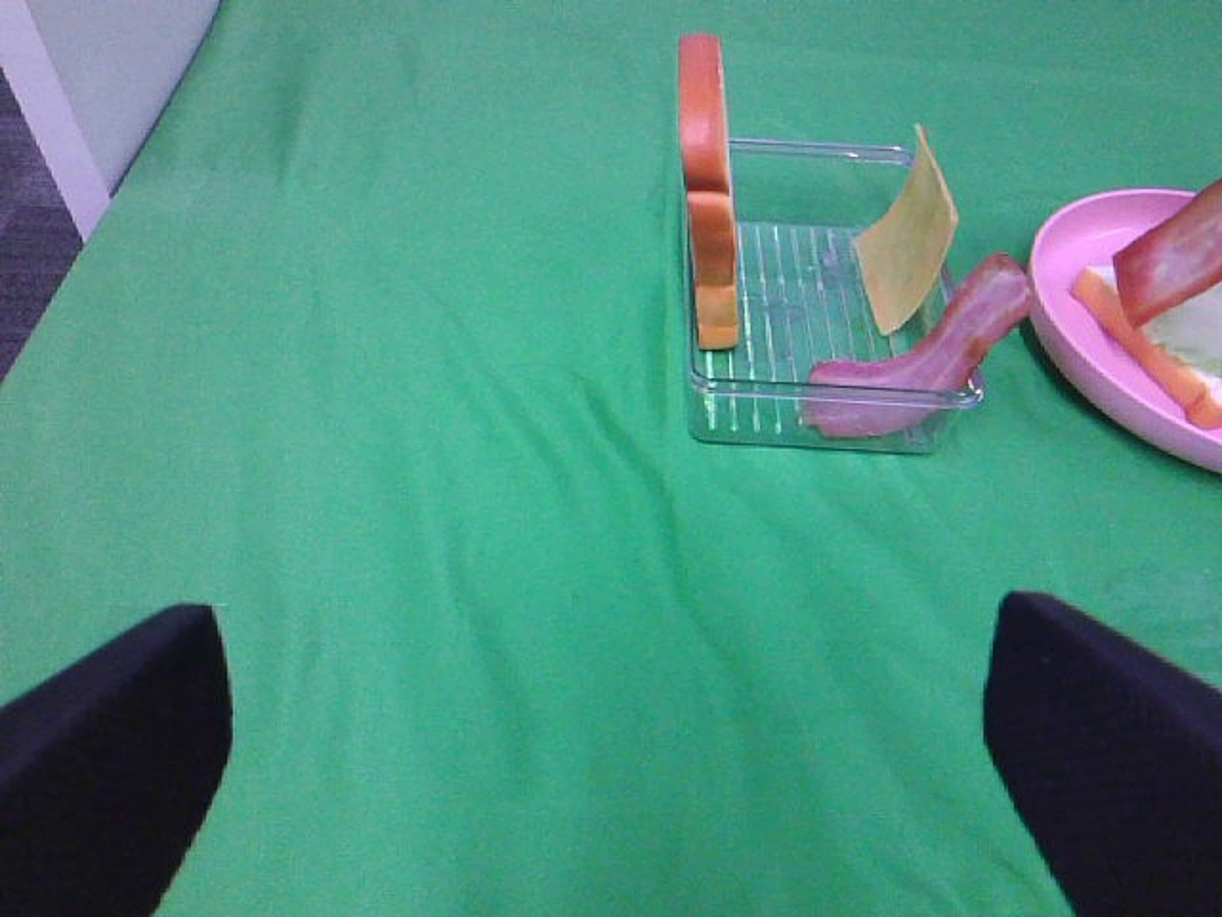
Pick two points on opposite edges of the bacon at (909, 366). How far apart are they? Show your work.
Actual size ≈ 11.2 cm
Edges: (816, 426), (1032, 289)
Apparent size = √((1032 − 816)² + (426 − 289)²) = 256 px
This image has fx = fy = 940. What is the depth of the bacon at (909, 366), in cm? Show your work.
Distance = focal length × actual size ÷ apparent size = 940 × 11.2 ÷ 256 = 41.1 cm
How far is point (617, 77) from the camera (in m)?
0.674
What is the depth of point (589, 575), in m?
0.412
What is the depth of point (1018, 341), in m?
0.521
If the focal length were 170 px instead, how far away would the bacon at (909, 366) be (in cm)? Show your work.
Distance = focal length × actual size ÷ apparent size = 170 × 11.2 ÷ 256 = 7.4 cm
